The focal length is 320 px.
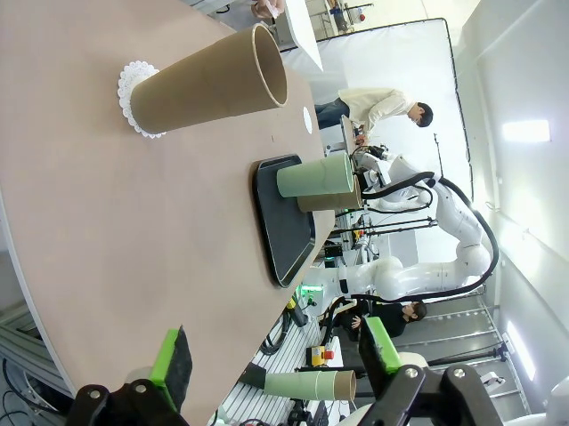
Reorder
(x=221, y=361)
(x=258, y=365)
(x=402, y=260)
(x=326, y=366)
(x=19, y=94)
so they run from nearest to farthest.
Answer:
(x=19, y=94) → (x=221, y=361) → (x=258, y=365) → (x=326, y=366) → (x=402, y=260)

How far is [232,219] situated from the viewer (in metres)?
0.507

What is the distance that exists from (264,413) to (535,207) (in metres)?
3.282

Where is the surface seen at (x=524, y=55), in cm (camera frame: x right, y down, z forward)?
(230.5, -151.6, 220.0)

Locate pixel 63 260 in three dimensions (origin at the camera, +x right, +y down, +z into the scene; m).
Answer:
(-0.183, 0.039, 0.222)

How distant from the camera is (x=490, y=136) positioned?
357.5 cm

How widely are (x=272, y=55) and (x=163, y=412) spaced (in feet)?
1.097

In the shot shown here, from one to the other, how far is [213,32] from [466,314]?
494.2cm

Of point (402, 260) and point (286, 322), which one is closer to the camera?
point (286, 322)

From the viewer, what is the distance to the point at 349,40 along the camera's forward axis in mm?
3215

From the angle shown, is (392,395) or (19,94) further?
(19,94)

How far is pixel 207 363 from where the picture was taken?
0.385 m

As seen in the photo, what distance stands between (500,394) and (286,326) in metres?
3.073

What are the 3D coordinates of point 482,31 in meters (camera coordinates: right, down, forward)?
(2.379, -2.190, 2.922)

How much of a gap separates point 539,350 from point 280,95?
3789 millimetres

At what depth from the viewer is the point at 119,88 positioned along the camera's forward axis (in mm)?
299

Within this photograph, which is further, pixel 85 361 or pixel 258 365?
pixel 258 365

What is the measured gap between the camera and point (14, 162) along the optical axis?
0.184 meters

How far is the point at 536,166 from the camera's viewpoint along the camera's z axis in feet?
8.199

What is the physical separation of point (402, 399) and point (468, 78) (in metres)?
4.450

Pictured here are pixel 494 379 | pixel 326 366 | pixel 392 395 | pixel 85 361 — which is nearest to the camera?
pixel 392 395

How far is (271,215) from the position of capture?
0.644 meters

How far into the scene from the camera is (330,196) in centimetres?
80.0
